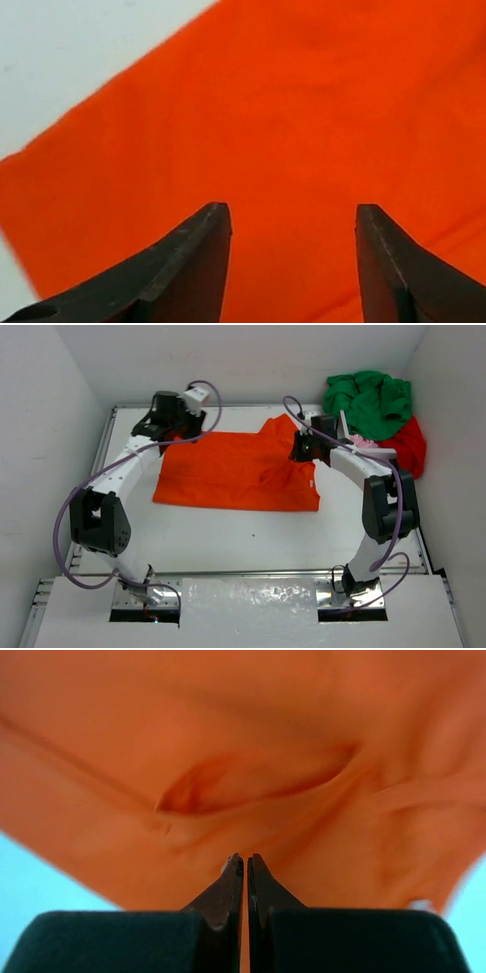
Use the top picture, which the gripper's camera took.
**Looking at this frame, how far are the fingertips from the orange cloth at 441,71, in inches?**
About 9.5in.

